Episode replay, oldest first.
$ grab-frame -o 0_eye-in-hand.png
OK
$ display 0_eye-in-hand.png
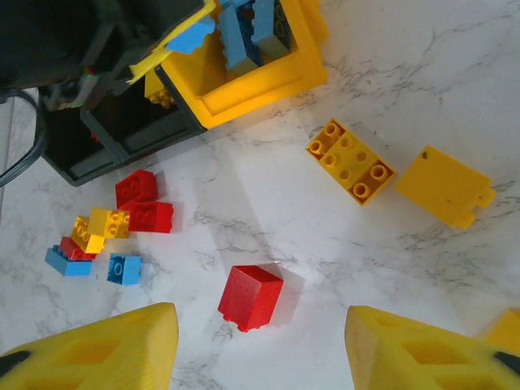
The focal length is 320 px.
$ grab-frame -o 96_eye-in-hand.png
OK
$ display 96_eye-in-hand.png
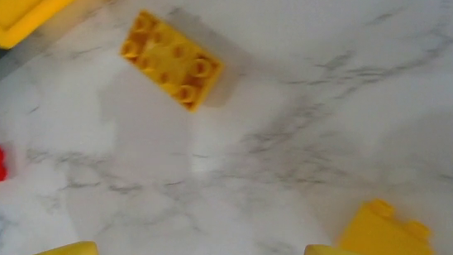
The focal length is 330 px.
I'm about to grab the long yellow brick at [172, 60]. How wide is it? roughly 3.1 centimetres
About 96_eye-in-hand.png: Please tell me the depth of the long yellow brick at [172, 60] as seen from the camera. The long yellow brick at [172, 60] sits about 18.0 centimetres away.
